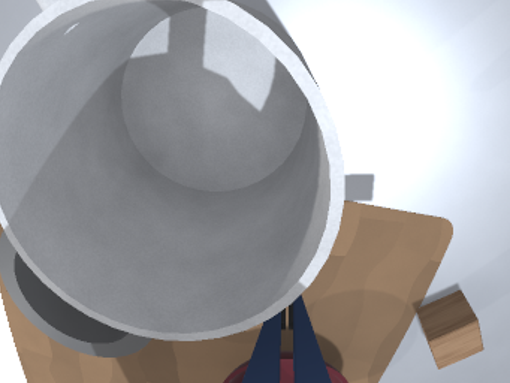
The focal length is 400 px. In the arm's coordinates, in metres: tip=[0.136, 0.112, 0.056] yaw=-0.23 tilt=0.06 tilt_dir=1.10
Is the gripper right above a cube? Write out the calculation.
Cube: at (450, 329)
Going straight down, the gripper lands at: (286, 229)
Offset right in the image ≈ 0.088 m
Offset up in the image ≈ -0.051 m
Image right, in the arm's axes = (cos(yaw), sin(yaw)) = (cos(-0.23), sin(-0.23)) = (0.974, -0.228)
Image up, in the arm's axes = (-sin(yaw), cos(yaw)) = (0.228, 0.974)
Move = offset right · image right + offset up · image up = 0.088 · (0.974, -0.228) + (-0.051) · (0.228, 0.974) = (0.074, -0.070) m
Goal = tip + move = (0.136, 0.112) + (0.074, -0.070) = (0.210, 0.042) m
Distance to move = √(0.074² + (-0.070)²) = 0.102 m
Lined up (within 0.02 m)? 0.102 ≥ 0.02, so no
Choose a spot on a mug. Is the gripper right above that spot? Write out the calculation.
Mug: at (159, 150)
Going straight down, the gripper lands at: (286, 229)
Offset right in the image ≈ -0.059 m
Offset up in the image ≈ 0.043 m
Image right, in the arm's axes = (cos(yaw), sin(yaw)) = (cos(-0.23), sin(-0.23)) = (0.974, -0.228)
Image up, in the arm's axes = (-sin(yaw), cos(yaw)) = (0.228, 0.974)
Move = offset right · image right + offset up · image up = -0.059 · (0.974, -0.228) + 0.043 · (0.228, 0.974) = (-0.048, 0.055) m
Goal = tip + move = (0.136, 0.112) + (-0.048, 0.055) = (0.088, 0.167) m
Distance to move = √((-0.048)² + 0.055²) = 0.073 m
Lined up (within 0.02 m)? 0.073 ≥ 0.02, so no
